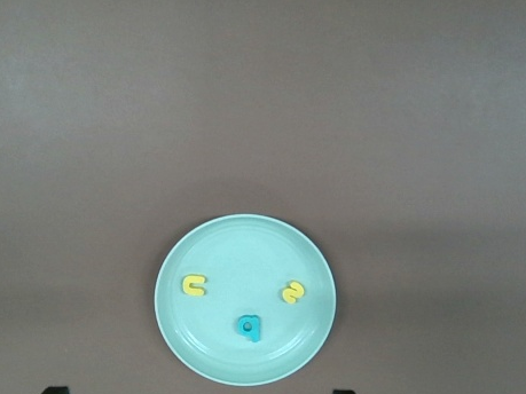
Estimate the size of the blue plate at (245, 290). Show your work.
True size ≈ 19.8 cm
Opposite edges: (155, 300), (335, 300)
Size in the image = 335 - 155 = 180 px
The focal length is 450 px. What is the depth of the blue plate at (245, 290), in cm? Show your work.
Depth = focal length × true size / size in the image = 450 × 19.8 / 180 = 49.5 cm
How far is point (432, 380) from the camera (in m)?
0.53
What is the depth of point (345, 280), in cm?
50.4
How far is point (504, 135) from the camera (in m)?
0.47
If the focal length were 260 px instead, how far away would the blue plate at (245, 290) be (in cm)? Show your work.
Depth = focal length × true size / size in the image = 260 × 19.8 / 180 = 28.6 cm
